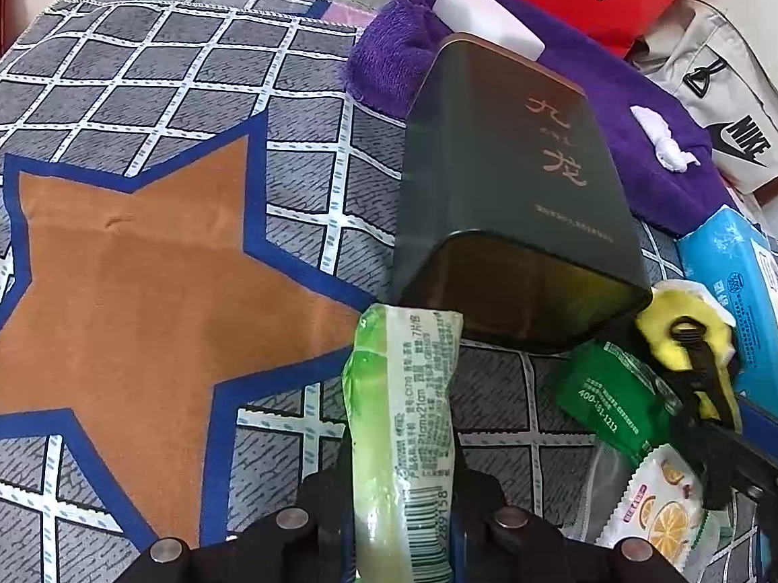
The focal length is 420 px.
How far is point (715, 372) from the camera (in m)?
0.134
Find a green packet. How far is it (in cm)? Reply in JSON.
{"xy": [614, 398], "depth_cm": 15.2}
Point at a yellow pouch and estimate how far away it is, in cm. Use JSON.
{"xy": [661, 325], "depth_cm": 14.7}
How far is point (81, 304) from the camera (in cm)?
11.1
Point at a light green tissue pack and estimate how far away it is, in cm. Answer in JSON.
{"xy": [405, 440], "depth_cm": 8.2}
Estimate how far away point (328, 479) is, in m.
0.091
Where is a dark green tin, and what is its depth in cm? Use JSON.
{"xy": [512, 183], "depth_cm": 11.0}
